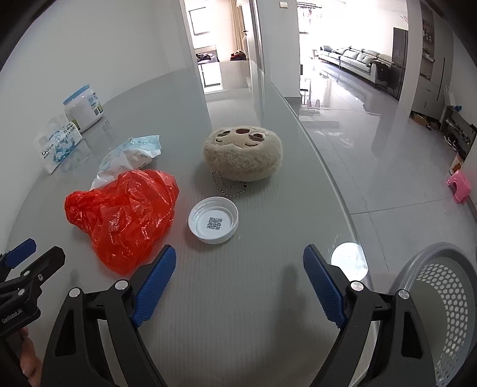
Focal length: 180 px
How wide is the plush toy, so I know how far to open the claw, in centimeters?
7.0 cm.

For this photo, is the pale blue wipes pack at 136,152 or the plush toy closer to the camera?
The plush toy.

depth of the red plastic bag
Report lengths in centimeters.
11.7 cm.

